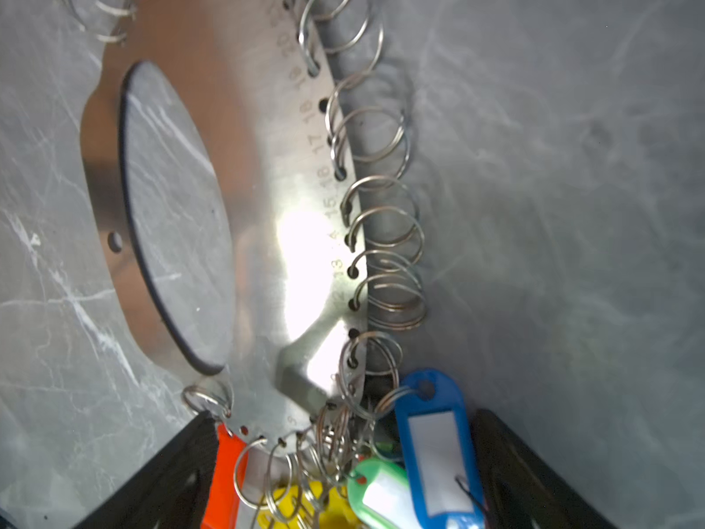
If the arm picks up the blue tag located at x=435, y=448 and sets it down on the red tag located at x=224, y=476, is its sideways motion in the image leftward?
Yes
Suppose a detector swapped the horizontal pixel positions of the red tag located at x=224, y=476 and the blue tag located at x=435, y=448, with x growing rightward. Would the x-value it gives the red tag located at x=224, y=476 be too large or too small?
Too large
